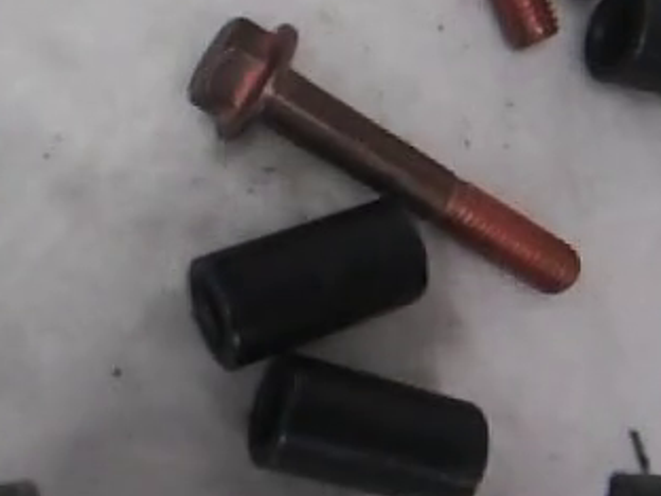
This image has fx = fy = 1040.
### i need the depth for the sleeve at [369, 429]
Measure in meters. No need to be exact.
0.15 m

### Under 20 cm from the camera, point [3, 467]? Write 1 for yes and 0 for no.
1

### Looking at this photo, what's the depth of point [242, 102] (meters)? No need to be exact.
0.16 m

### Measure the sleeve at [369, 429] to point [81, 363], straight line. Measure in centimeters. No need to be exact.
4 cm

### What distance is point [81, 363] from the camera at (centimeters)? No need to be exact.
15 cm

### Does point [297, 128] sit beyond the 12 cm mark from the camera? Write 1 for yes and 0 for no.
1

